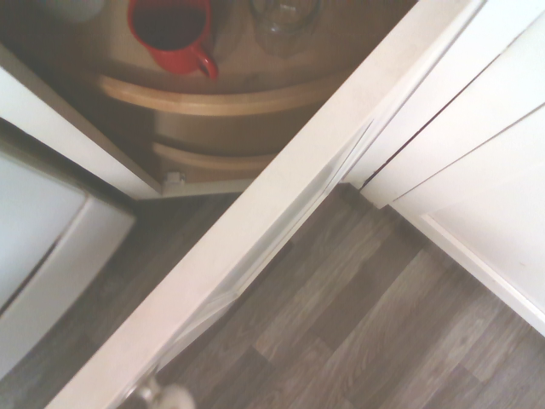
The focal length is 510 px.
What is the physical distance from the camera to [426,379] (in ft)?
3.284

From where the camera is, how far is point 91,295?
1013mm

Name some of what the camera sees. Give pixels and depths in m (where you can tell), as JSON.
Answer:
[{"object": "glass", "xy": [285, 14]}, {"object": "red mug", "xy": [174, 35], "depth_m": 0.634}]

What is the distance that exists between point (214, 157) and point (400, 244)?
1.366ft

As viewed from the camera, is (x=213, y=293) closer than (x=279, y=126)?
Yes

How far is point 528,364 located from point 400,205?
415 mm

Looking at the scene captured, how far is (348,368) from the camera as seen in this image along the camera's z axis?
1.002m

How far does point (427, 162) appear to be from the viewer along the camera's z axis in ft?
2.314

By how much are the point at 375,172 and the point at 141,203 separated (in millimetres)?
465

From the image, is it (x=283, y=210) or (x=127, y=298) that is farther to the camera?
(x=127, y=298)

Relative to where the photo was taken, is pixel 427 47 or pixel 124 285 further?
pixel 124 285

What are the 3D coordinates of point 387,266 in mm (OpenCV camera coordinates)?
(228, 132, 1032)

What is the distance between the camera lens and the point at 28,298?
74.2 cm

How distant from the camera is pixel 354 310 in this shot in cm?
101.9

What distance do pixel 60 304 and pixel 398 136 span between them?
1.991 ft

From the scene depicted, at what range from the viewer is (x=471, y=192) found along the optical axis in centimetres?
69.0

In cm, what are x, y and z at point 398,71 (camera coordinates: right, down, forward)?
(6.0, -6.2, 24.9)

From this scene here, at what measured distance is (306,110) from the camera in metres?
0.906
